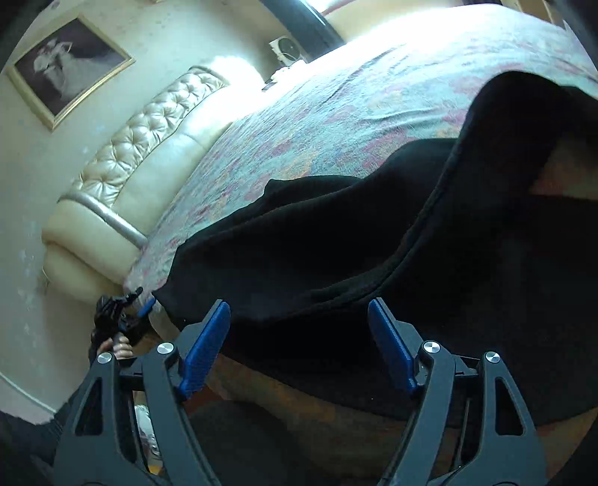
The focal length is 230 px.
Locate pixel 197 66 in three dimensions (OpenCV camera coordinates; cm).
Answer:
(-80.3, -138.3, 128.1)

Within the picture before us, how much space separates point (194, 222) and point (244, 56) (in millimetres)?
2387

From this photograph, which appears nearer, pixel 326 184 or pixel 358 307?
pixel 358 307

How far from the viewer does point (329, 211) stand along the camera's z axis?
208 millimetres

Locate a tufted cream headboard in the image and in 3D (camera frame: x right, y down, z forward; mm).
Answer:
(150, 142), at (-857, -571, 1019)

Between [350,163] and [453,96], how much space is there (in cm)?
19.1

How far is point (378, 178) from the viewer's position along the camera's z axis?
18.3cm

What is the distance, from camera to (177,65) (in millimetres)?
1314

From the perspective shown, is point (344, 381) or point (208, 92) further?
point (208, 92)

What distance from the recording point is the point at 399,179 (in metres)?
0.172

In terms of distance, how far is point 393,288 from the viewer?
0.140m

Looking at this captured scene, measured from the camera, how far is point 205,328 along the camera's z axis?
89 mm

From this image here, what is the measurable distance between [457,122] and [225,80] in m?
1.751

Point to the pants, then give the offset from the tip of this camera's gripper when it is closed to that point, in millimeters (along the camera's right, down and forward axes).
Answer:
(318,239), offset (16, -39, 88)

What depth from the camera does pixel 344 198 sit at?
19.8cm

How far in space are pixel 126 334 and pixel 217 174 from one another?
58.1 cm

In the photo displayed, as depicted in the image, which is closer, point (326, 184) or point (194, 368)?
point (194, 368)

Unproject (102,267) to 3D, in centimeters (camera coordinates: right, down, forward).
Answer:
(-95.7, 12.0, 80.6)

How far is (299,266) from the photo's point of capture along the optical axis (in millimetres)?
225

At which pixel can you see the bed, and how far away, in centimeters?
(318, 112), 46.6 centimeters
